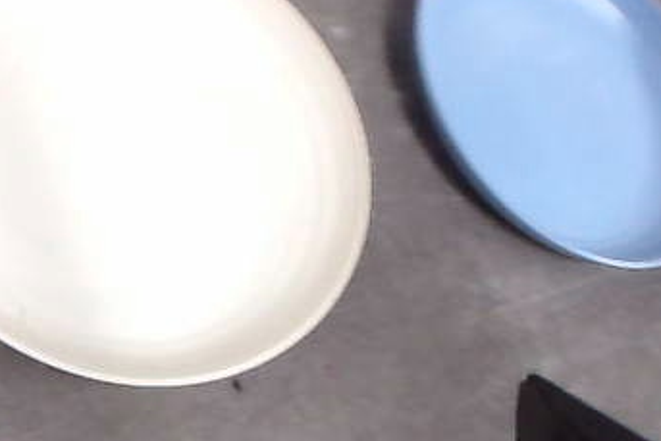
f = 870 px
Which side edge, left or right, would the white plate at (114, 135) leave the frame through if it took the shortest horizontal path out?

left

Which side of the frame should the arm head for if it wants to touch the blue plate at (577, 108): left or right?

right

